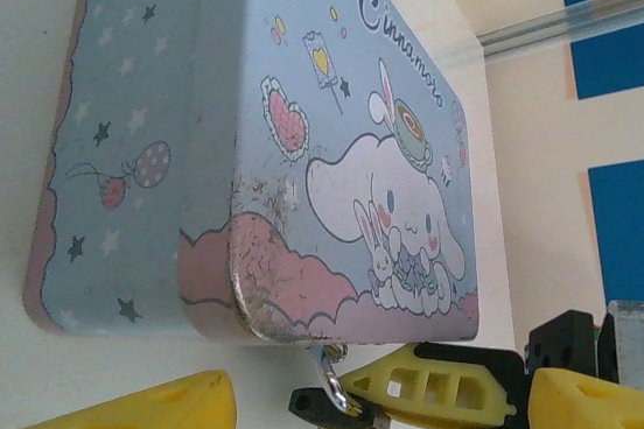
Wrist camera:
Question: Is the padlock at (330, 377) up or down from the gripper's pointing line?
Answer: Move down.

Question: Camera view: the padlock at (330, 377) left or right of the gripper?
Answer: I'm going with left.

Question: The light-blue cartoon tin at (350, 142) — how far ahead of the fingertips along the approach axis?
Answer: 0.060 m.

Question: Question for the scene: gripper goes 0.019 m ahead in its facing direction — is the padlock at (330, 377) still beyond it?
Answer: Yes.

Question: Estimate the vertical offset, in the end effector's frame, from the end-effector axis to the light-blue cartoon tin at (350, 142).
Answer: It's 0.035 m up in the gripper's frame.

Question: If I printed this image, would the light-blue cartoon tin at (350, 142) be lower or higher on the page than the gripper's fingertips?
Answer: In the image, the light-blue cartoon tin at (350, 142) appears higher than the gripper's fingertips.

